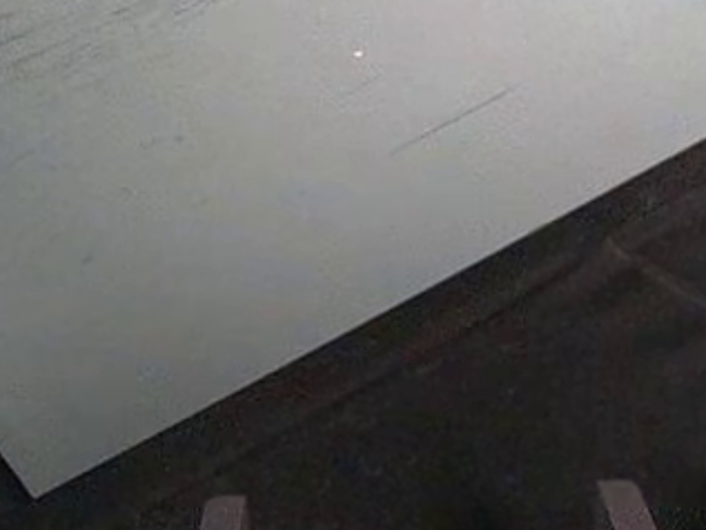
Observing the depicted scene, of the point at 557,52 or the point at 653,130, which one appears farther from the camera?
the point at 653,130

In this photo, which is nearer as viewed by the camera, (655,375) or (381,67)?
(655,375)

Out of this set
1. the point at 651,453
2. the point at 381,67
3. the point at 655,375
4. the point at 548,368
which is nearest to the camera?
the point at 651,453

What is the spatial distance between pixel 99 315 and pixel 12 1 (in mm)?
249

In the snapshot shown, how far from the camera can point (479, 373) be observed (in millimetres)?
381

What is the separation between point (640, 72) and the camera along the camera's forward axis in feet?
2.569

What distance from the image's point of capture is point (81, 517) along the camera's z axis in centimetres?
40.2

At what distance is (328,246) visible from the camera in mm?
751

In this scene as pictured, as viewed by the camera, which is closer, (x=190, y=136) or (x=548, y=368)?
(x=548, y=368)

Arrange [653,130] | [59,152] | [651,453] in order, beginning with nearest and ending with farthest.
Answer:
[651,453] < [59,152] < [653,130]

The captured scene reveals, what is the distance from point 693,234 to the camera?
0.397 meters

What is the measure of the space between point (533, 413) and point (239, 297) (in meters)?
0.427

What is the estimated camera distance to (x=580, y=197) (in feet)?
2.674

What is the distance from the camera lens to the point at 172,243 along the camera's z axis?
0.708 m

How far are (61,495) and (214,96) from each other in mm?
347

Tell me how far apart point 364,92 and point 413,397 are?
0.380 m

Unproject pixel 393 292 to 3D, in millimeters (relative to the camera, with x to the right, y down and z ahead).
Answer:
(36, 23, 789)

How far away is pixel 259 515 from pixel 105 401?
413 millimetres

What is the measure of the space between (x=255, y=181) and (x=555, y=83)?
0.915 ft

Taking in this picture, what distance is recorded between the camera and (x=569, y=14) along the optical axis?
738mm

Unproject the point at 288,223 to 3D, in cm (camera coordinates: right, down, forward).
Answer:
(-5.3, -3.5, 73.2)

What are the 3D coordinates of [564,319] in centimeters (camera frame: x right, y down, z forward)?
(9.3, 2.3, 38.5)

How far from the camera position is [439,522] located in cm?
32.6
